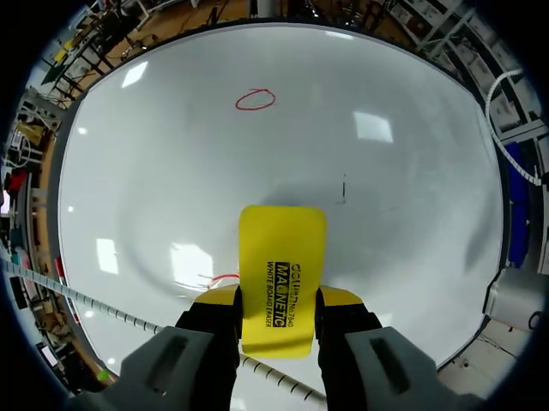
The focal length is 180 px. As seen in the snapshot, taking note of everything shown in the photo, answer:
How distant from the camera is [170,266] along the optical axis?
0.14m

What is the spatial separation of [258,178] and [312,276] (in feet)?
0.28

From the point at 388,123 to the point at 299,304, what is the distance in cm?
18.1

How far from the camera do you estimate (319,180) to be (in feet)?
0.46

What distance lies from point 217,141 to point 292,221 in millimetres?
97

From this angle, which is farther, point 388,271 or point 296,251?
point 388,271

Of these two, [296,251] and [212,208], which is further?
[212,208]

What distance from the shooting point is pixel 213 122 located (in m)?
0.14

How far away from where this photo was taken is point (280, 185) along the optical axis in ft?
0.46

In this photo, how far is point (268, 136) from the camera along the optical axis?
0.463ft

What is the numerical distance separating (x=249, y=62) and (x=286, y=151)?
4.59 inches

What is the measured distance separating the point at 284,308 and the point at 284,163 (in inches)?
4.13

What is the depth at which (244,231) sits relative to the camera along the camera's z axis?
98mm

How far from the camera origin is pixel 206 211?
0.14 m

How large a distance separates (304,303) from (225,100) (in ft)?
0.58

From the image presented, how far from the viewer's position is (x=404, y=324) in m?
0.14

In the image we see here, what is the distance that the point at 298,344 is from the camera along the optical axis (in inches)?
3.68

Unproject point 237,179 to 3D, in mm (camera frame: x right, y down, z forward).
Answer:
(-33, -24, 139)

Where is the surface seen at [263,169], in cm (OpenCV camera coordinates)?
(-1.2, -3.2, 14.0)

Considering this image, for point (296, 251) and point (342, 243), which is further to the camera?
point (342, 243)

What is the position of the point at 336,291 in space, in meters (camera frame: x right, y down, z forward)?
(0.034, 0.048, 0.095)
